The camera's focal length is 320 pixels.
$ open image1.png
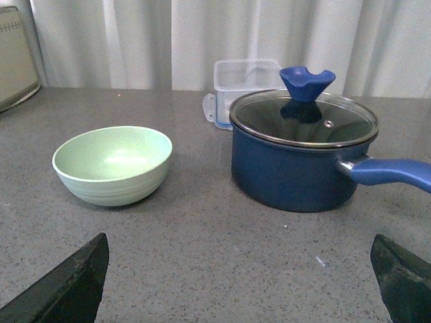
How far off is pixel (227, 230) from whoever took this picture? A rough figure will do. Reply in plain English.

Pixel (227, 230) sits 33 cm from the camera.

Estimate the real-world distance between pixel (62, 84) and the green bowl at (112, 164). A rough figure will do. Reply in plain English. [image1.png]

The distance separating pixel (62, 84) and the green bowl at (112, 164) is roughly 46 cm.

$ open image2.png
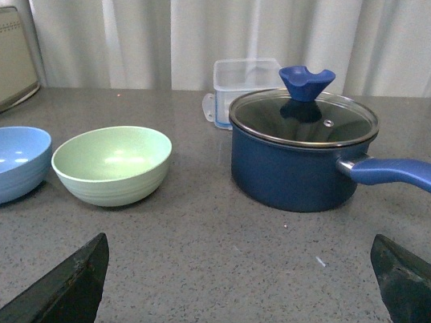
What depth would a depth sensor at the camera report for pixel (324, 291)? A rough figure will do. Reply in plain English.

The range from the camera to pixel (324, 291) is 27 cm.

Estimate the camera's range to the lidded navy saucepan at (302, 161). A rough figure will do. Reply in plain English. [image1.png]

The z-distance from the camera to the lidded navy saucepan at (302, 161) is 32 cm.

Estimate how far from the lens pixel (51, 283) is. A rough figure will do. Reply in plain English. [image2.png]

The depth of pixel (51, 283) is 7 cm.

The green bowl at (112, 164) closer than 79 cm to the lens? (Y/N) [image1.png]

Y

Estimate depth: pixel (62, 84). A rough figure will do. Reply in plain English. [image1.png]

From the lens, pixel (62, 84) is about 76 cm away.

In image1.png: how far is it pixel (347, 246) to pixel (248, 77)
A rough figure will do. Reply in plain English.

Straight-line distance, pixel (347, 246) to pixel (248, 77): 50 cm.

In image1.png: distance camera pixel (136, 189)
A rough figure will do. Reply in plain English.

From where the picture was taken, pixel (136, 189) is about 33 cm away.

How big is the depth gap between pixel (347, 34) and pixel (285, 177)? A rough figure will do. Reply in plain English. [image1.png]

Taking pixel (285, 177) as the reference, pixel (347, 34) is farther away by 33 cm.

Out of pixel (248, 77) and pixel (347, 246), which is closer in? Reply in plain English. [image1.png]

Of pixel (248, 77) and pixel (347, 246), nearest the camera position is pixel (347, 246).

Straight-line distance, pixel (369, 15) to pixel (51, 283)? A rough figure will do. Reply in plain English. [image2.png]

The 3D distance between pixel (369, 15) and pixel (51, 283) comes to 76 cm.

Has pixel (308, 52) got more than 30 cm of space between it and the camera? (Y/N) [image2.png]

Y

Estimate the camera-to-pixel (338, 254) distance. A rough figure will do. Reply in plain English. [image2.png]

Seen from the camera, pixel (338, 254) lies at a depth of 30 cm.

